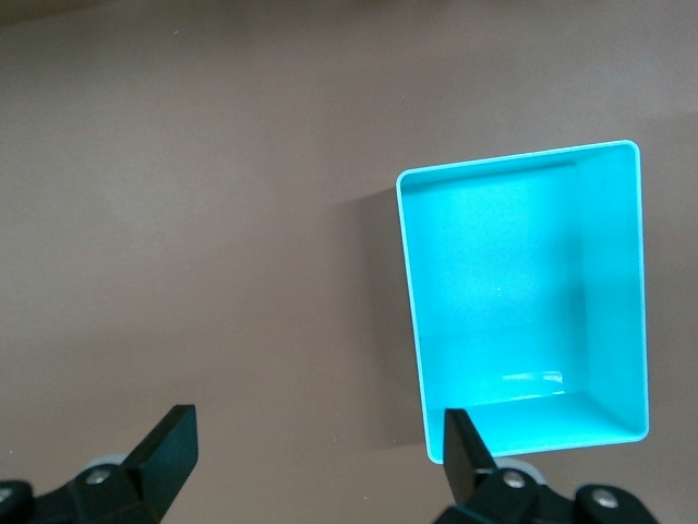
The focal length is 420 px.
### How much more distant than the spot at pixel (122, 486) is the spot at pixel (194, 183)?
42.5 centimeters.

